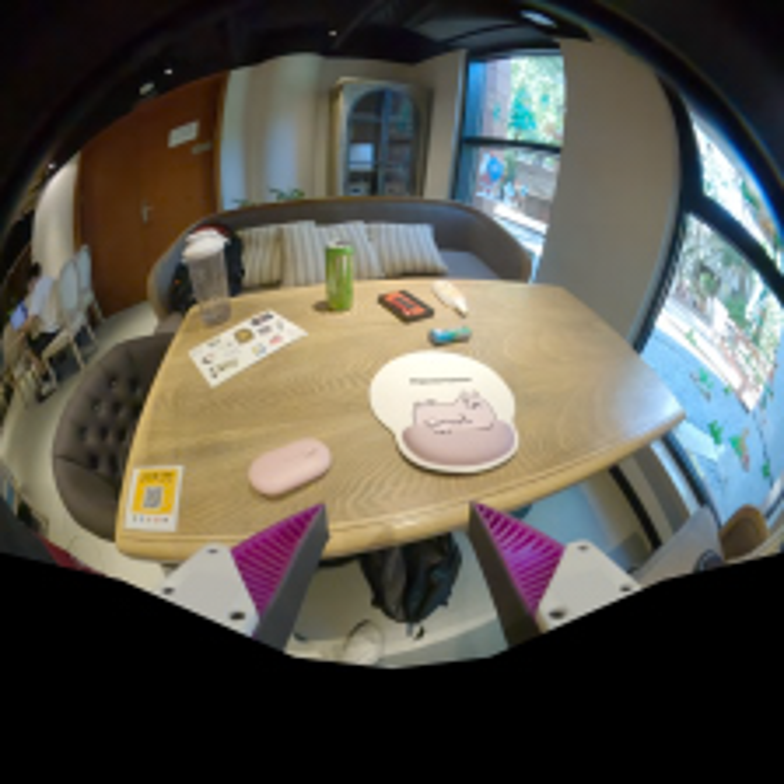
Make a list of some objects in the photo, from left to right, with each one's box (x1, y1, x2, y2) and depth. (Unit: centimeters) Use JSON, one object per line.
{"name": "yellow QR code card", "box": [126, 466, 182, 532], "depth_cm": 29.6}
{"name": "black backpack", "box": [168, 224, 245, 315], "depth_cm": 106.8}
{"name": "clear plastic cup", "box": [182, 231, 231, 326], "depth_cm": 47.2}
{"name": "striped pillow", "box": [238, 224, 284, 290], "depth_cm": 129.0}
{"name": "pink oval case", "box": [248, 438, 332, 497], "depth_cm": 34.2}
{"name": "striped pillow", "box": [280, 220, 385, 287], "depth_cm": 123.8}
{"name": "green can", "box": [326, 242, 354, 312], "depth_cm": 55.6}
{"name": "black backpack", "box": [360, 536, 462, 626], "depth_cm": 72.3}
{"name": "striped pillow", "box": [368, 224, 448, 276], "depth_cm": 135.0}
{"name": "cat mouse pad", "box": [371, 350, 518, 472], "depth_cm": 44.0}
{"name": "black and red box", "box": [378, 290, 434, 322], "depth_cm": 64.5}
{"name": "blue cylindrical object", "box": [430, 326, 472, 346], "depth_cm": 56.0}
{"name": "white plastic tube", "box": [434, 280, 469, 315], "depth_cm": 72.6}

